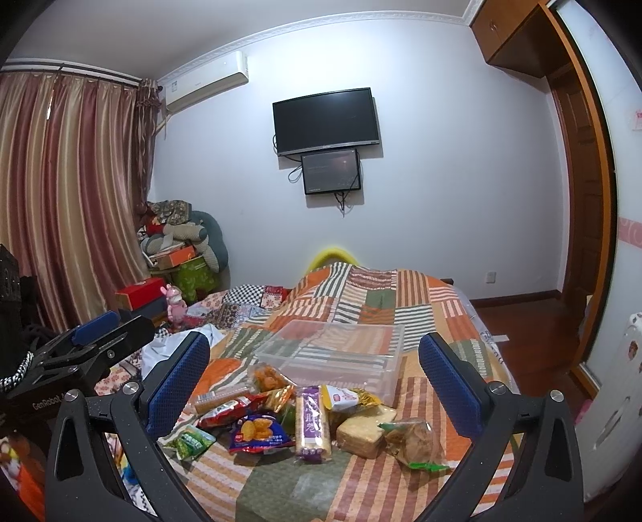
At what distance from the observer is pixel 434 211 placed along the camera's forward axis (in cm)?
158.0

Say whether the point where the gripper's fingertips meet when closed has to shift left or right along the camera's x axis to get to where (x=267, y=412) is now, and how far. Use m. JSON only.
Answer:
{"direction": "left", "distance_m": 0.066}

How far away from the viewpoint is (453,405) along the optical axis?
7.3 cm

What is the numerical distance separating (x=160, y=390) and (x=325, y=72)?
2039 millimetres

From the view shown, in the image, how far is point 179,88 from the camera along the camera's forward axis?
154.1 centimetres

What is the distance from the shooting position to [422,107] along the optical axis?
1.377 m

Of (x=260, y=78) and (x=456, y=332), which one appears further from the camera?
(x=260, y=78)

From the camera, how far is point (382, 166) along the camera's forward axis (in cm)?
157.7

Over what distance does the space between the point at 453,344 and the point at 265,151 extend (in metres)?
1.768

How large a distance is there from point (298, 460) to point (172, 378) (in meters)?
0.265

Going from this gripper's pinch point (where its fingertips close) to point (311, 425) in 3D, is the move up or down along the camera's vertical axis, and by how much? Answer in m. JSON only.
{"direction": "down", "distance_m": 0.169}

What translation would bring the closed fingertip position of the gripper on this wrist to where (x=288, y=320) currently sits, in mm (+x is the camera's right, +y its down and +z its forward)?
(-82, 132, 637)

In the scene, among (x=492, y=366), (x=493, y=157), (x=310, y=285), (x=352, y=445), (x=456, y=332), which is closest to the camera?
(x=352, y=445)

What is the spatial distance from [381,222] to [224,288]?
4.694 feet

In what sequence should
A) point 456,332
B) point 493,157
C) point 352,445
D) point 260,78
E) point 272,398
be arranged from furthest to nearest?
point 260,78 → point 493,157 → point 456,332 → point 272,398 → point 352,445

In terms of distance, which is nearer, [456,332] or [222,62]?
[456,332]

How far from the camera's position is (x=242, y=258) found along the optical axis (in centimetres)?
199.7

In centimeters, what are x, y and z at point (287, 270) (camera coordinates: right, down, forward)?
(-21.1, 2.9, 194.1)

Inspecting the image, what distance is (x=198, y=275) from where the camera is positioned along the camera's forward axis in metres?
1.727

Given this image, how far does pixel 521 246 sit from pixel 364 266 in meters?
1.336

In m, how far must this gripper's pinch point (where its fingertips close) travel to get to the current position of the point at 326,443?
0.220

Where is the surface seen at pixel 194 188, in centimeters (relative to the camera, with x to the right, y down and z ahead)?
(-104.8, -68.6, 192.8)

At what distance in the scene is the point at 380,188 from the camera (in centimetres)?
162.2

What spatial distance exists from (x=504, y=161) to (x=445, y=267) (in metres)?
0.979

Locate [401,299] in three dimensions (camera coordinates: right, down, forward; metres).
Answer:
(0.305, 0.114, 0.822)

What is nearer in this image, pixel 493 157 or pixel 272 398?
pixel 272 398

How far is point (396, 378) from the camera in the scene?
33.5 centimetres
